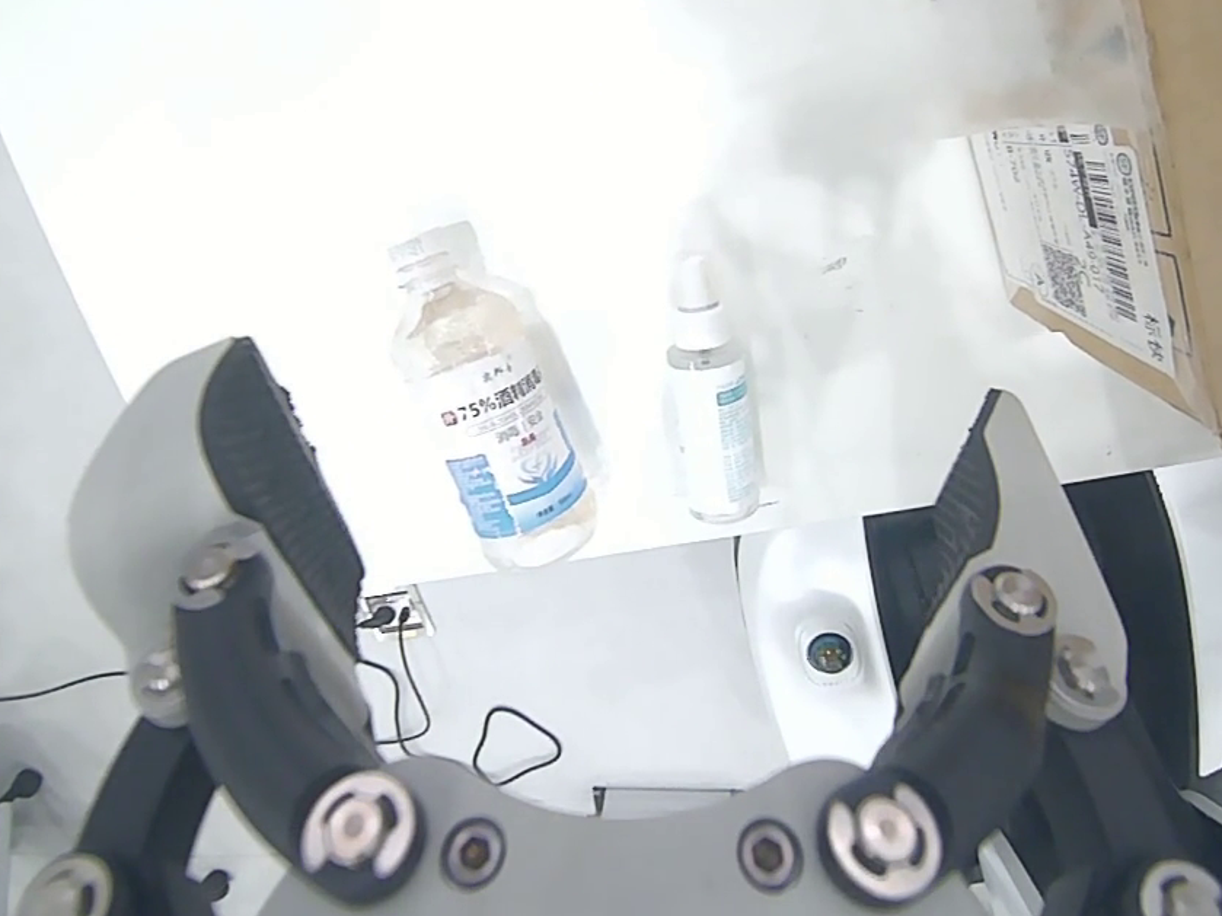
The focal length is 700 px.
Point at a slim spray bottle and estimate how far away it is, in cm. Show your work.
Pixel: (714, 414)
Edges: (684, 256), (728, 525)
Size in pixels = √((728 − 684)² + (525 − 256)²) = 273 px
Real size ≈ 14.1 cm
Depth = focal length × real size ÷ size in pixels = 700 × 14.1 ÷ 273 = 36.2 cm
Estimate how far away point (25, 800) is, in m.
1.457
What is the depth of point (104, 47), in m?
0.351
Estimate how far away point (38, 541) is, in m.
1.269
